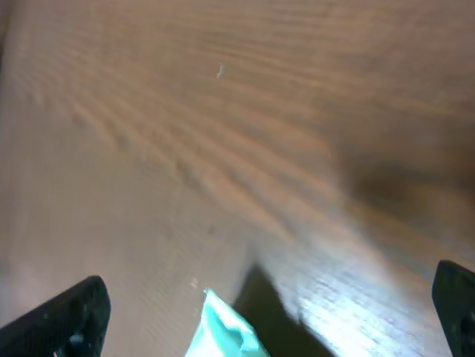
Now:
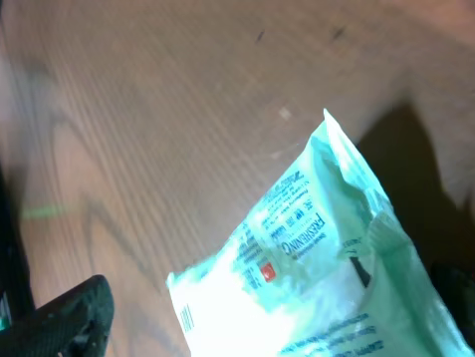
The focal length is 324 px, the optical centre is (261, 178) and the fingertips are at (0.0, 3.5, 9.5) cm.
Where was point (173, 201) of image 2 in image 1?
out of view
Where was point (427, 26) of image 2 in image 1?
[251, 223]
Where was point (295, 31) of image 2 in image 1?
[187, 230]
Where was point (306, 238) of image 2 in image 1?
out of view
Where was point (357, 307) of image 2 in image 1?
out of view
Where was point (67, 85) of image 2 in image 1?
[27, 282]
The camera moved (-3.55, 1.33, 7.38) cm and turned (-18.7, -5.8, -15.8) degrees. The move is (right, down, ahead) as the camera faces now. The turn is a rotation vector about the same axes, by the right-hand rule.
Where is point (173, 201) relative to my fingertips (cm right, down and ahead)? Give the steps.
Same point in image 1: out of view, so can't triangulate
Depth ~ 17.3 cm
Right of the camera = (x - centre x) * depth / focal length = (173 - 261) * 17.3 / 324 = -4.7 cm
Down from the camera = (y - centre y) * depth / focal length = (201 - 178) * 17.3 / 324 = 1.2 cm
Offset = (right, down, depth) - fingertips = (-4.7, 1.2, 17.3) - (0.0, 3.5, 9.5) = (-4.7, -2.3, 7.8) cm
Would closing now pinch that exact spot? no
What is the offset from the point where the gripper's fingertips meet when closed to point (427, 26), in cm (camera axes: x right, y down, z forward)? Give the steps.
Same point in image 1: (251, 223)
Lens distortion: small
With the camera's turn undone = (251, 223) rotated by (18.7, 5.8, 15.8) degrees = (286, 118)
Shift in x = 286 - 427 = -141 px
Pixels from centre = 286 - 261 = 25 px
Depth = (focal length * move right - pixels from centre * move ahead) / shift = (324 * (-3.55) - 25 * 7.38) / (-141) = (-1150.2 - 184.5) / (-141) = -1334.7 / (-141) = 9.5 cm
Right of the camera = (x - centre x) * depth / focal length = (427 - 261) * 9.5 / 324 = 4.9 cm
Down from the camera = (y - centre y) * depth / focal length = (26 - 178) * 9.5 / 324 = -4.5 cm
Offset = (right, down, depth) - fingertips = (4.9, -4.5, 9.5) - (0.0, 3.5, 9.5) = (4.9, -8.0, 0.0) cm
Would closing now pinch that exact spot? no
